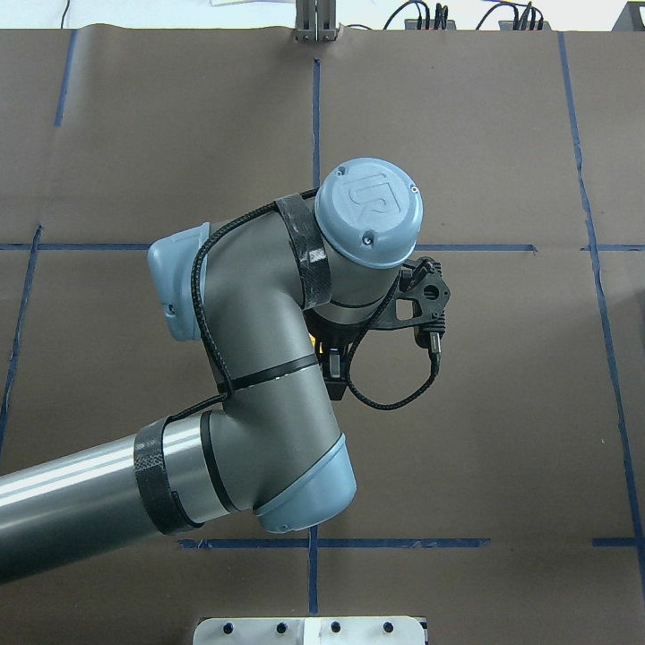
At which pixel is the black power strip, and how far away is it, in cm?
(529, 21), 112.7 cm
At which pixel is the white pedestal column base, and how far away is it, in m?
(363, 630), 0.710 m
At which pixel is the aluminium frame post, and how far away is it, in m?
(314, 20), 0.988 m
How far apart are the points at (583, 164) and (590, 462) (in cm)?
44.8
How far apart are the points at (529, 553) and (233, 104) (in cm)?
77.1
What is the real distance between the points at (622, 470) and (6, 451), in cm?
77.8
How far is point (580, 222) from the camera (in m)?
0.92
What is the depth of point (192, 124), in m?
0.97
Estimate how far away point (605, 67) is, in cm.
101.8
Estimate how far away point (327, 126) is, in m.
0.97
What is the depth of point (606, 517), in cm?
77.0
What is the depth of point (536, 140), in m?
0.97
